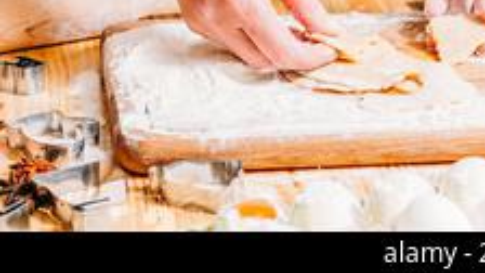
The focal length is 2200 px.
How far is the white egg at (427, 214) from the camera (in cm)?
129.3
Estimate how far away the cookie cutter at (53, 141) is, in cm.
145.8
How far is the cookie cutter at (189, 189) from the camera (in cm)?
140.0
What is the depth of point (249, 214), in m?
1.320
